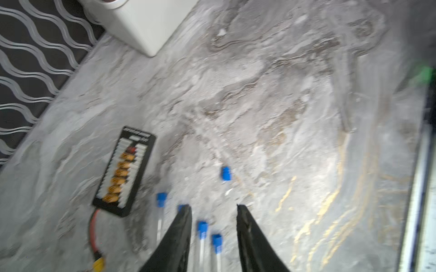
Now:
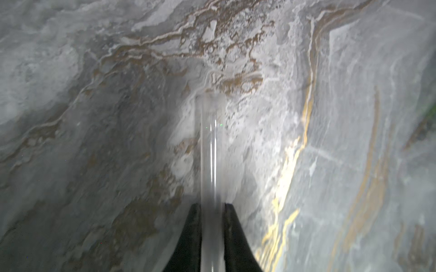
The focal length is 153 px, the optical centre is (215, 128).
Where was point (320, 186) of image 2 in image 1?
[358, 108]
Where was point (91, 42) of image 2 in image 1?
[268, 62]
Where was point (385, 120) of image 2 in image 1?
[380, 87]
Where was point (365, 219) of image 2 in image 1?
[377, 119]
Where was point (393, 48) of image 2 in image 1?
[379, 66]
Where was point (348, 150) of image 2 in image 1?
[367, 96]
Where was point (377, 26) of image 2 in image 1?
[372, 59]
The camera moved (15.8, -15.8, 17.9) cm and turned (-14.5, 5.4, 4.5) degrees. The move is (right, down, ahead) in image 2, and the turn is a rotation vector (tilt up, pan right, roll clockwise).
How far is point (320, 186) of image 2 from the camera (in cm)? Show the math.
In image 1: (358, 108)
Lens distortion: small
Without the rotation = (358, 108) rotated by (14.5, -5.4, -4.5) degrees = (339, 59)
Disparity in y = 59 − 186 = -127 px
Pixels from centre = 59 − 128 = -69 px
Depth = (focal length × move down − pixels from centre × move ahead) / disparity = (153 × (-15.8) − (-69) × 17.9) / (-127) = (-2417.4 − (-1235.1)) / (-127) = -1182.3 / (-127) = 9.3 cm
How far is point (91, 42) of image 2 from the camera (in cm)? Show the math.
In image 1: (268, 62)
Lens distortion: small, but non-square pixels can throw off triangulation
Depth ≈ 10.7 cm
